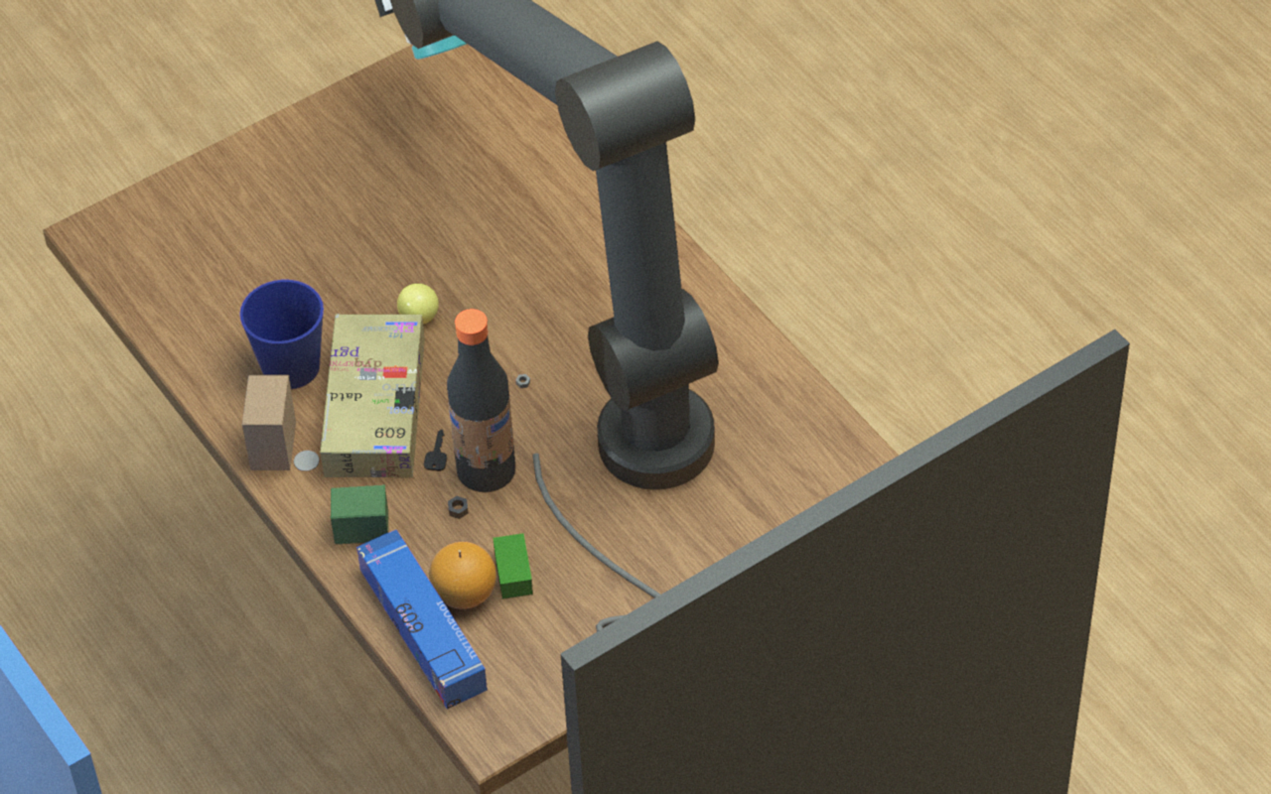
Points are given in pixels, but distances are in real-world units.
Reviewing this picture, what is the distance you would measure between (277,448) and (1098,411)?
87.2 cm

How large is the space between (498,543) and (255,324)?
365 mm

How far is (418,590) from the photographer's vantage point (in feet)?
10.589

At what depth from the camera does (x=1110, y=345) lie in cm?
286.5

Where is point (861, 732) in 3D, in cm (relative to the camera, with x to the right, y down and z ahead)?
(20.6, 30.6, 305.6)

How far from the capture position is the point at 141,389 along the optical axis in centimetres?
428.1

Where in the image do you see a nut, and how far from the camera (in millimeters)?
[458,502], 3334 millimeters

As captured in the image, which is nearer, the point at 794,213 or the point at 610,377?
the point at 610,377

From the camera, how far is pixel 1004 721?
3.224m

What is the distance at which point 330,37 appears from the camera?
4665 mm

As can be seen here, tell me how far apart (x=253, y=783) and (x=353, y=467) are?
69.4cm

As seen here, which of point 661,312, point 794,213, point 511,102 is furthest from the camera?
point 794,213

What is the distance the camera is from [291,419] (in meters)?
3.375

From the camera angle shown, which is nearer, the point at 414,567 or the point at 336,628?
the point at 414,567

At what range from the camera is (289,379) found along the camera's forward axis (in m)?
3.419

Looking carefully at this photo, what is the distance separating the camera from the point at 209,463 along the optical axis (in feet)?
13.791

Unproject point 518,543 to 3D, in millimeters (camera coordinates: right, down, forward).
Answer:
(-114, 143, 3275)

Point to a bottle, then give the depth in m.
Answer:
(480, 409), 3.243 m

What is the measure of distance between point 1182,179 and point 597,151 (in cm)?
164.1
